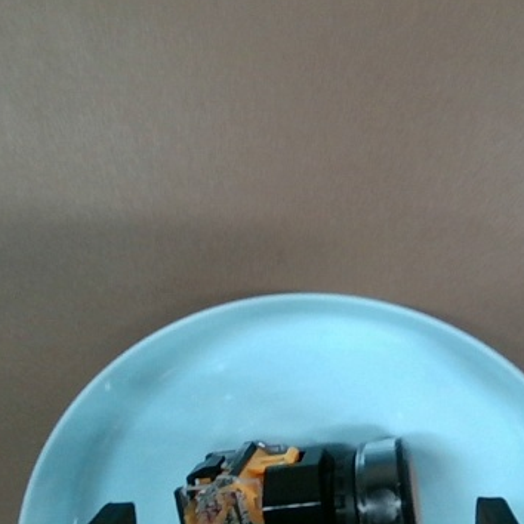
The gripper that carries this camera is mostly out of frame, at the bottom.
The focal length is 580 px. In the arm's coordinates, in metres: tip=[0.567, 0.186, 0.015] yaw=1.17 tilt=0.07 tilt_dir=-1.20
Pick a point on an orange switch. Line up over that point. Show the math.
Orange switch: at (290, 518)
Going straight down, the gripper lands at: (310, 511)
Error right in the picture ≈ -0.005 m
Error up in the picture ≈ 0.001 m
Picture right, in the arm's axes = (cos(yaw), sin(yaw)) = (cos(1.17), sin(1.17)) = (0.390, 0.921)
Picture up, in the arm's axes = (-sin(yaw), cos(yaw)) = (-0.921, 0.390)
Move = error right × picture right + error up × picture up = -0.005 × (0.390, 0.921) + 0.001 × (-0.921, 0.390) = (-0.003, -0.004) m
Target = tip + move = (0.567, 0.186) + (-0.003, -0.004) = (0.564, 0.182) m
Length of the move = √((-0.003)² + (-0.004)²) = 0.005 m
Lined up before moving (within 0.02 m)? 0.005 < 0.02, so yes
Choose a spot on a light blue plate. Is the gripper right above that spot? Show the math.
Light blue plate: at (313, 361)
Going straight down, the gripper lands at: (310, 511)
Error right in the picture ≈ 0.000 m
Error up in the picture ≈ 0.039 m
Picture right, in the arm's axes = (cos(yaw), sin(yaw)) = (cos(1.17), sin(1.17)) = (0.390, 0.921)
Picture up, in the arm's axes = (-sin(yaw), cos(yaw)) = (-0.921, 0.390)
Move = error right × picture right + error up × picture up = 0.000 × (0.390, 0.921) + 0.039 × (-0.921, 0.390) = (-0.036, 0.015) m
Target = tip + move = (0.567, 0.186) + (-0.036, 0.015) = (0.531, 0.201) m
Length of the move = √((-0.036)² + 0.015²) = 0.039 m
Lined up (within 0.02 m)? 0.039 ≥ 0.02, so no
